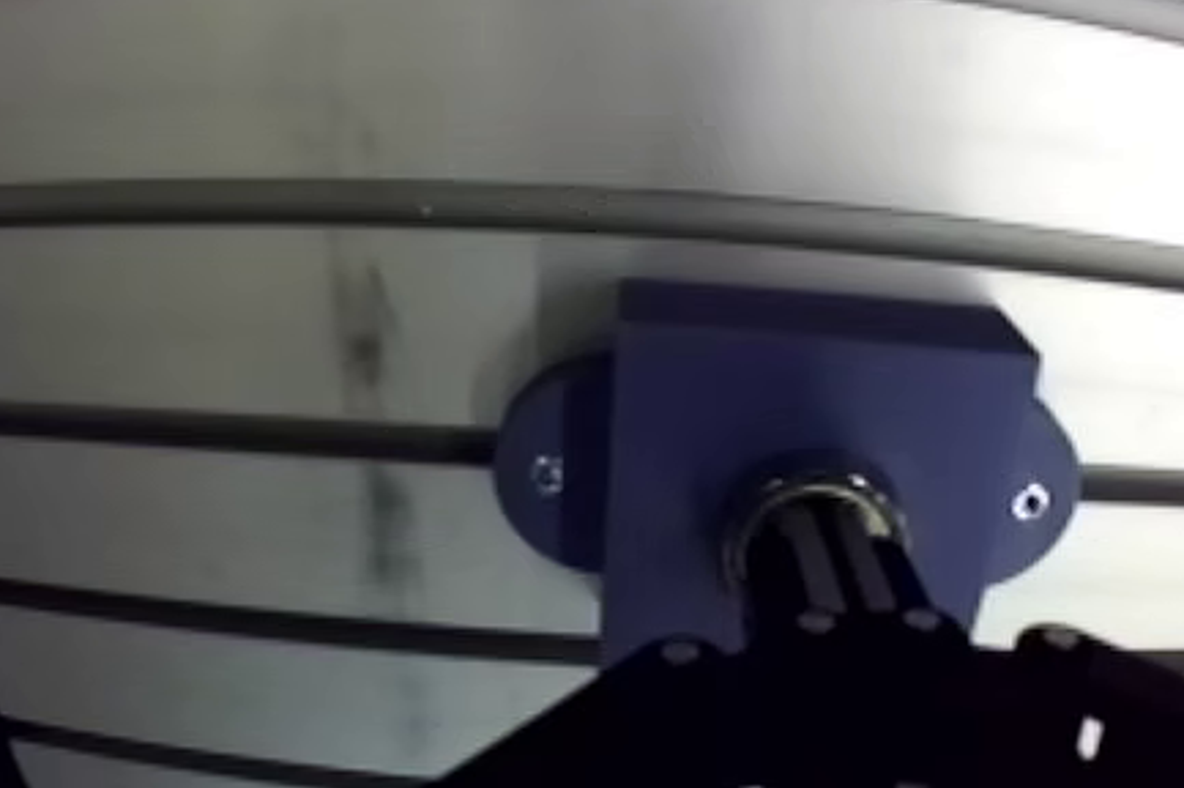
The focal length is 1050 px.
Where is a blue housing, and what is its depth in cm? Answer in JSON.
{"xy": [808, 373], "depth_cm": 17.8}
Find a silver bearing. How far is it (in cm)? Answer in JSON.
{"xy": [813, 482], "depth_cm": 18.0}
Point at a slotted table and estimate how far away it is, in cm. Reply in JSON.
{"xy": [247, 119], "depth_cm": 18.1}
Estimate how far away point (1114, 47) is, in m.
0.17
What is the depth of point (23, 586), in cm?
23.9
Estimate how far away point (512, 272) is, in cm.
19.5
